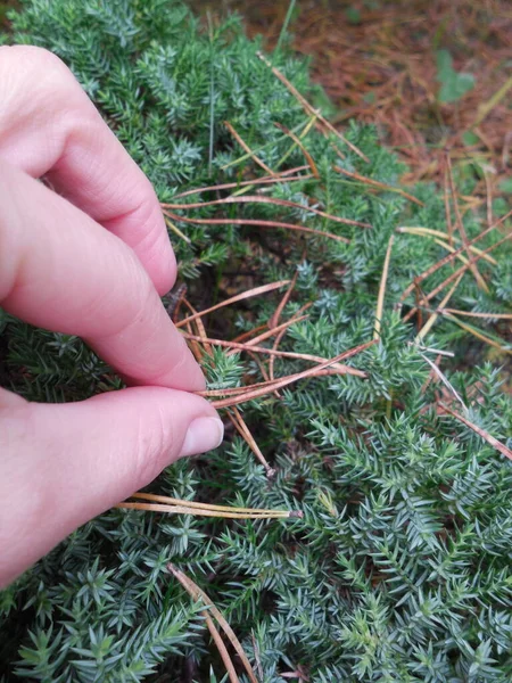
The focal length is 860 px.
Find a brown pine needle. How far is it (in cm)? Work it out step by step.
Position in the image: (267, 202)
Edges: (163, 204), (370, 227)
Apparent size = √((370 - 163)² + (227 - 204)²) = 208 px
Physical size ≈ 5.2 cm
Depth = focal length · physical size / apparent size = 860 · 5.2 / 208 = 21.5 cm
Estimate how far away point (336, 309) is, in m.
0.207
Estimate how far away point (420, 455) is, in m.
0.168
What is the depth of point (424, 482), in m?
0.171
